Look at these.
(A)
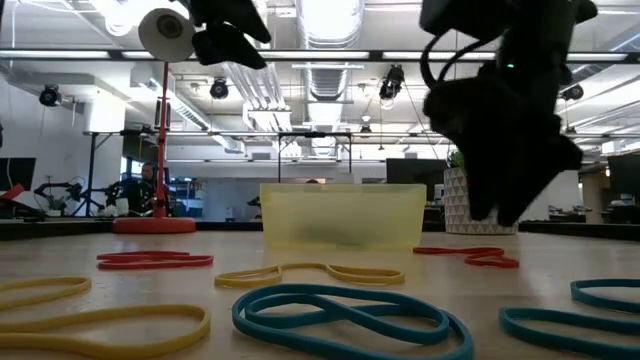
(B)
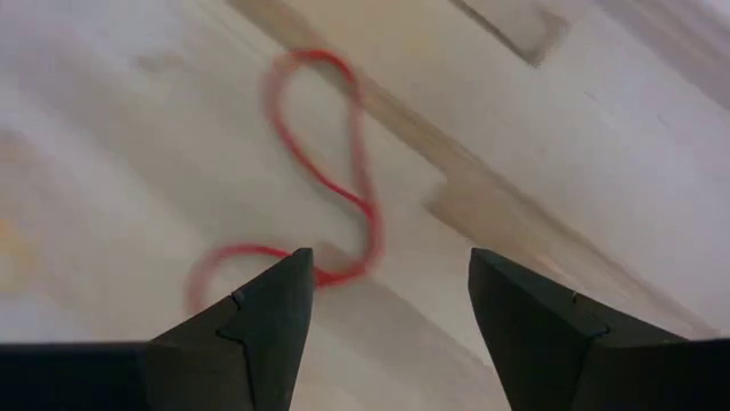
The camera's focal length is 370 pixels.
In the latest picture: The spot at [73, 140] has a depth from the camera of 14 centimeters.
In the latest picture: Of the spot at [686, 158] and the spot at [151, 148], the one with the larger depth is the spot at [151, 148].
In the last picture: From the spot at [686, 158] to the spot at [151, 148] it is 18 centimeters.
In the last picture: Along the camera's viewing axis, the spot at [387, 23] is 12 centimeters out.
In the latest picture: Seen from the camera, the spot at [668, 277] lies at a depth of 12 centimeters.
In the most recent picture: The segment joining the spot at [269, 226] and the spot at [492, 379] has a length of 10 centimeters.
